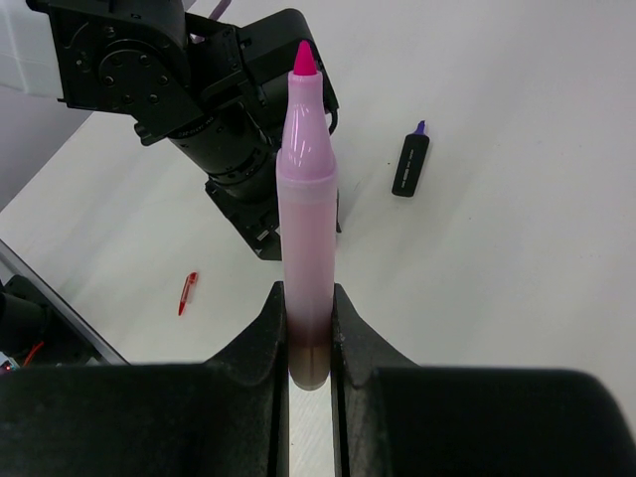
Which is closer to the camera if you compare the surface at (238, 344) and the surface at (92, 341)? Between the surface at (238, 344) and the surface at (92, 341), the one that comes first in depth is the surface at (238, 344).
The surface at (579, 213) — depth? In camera coordinates, the surface at (579, 213) has a depth of 360 mm.
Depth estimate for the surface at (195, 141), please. The camera is separated from the surface at (195, 141) by 259 mm.
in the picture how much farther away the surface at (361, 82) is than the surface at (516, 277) The surface at (361, 82) sits deeper in the scene than the surface at (516, 277), by 165 mm.
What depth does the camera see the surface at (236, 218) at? From where the picture was taken, the surface at (236, 218) is about 360 mm away.
